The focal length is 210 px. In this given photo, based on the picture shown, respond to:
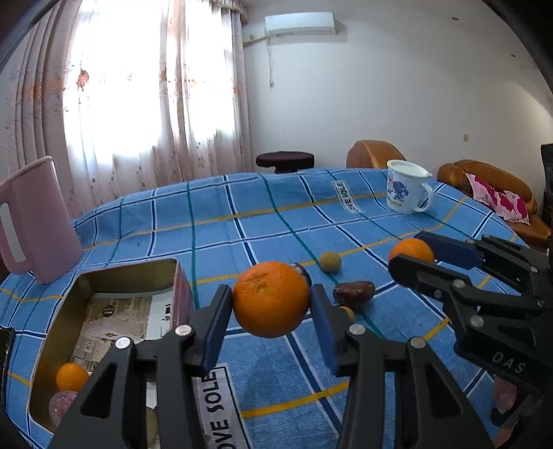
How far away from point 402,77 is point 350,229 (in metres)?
2.608

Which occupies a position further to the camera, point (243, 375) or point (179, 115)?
point (179, 115)

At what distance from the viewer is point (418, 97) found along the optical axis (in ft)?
5.288

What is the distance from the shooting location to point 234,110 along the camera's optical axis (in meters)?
1.906

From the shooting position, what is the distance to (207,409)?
0.111m

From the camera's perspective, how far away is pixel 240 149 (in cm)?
215.6

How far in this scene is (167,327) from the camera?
175 mm

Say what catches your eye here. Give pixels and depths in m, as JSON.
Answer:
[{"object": "cloth", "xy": [276, 225], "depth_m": 0.353}]

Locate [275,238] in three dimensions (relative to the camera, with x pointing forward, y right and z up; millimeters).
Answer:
(317, 7, -3)

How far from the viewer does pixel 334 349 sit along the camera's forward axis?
0.227 ft

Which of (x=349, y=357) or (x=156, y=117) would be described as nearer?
(x=349, y=357)

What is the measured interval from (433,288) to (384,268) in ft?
0.541

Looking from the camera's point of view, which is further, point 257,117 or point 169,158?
point 257,117

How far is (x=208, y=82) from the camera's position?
144.8 cm

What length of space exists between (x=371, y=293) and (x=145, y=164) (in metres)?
1.323

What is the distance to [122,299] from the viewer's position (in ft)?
0.669

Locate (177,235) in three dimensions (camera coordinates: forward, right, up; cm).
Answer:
(33.7, -15.9, 0.1)

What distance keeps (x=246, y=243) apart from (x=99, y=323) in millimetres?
233
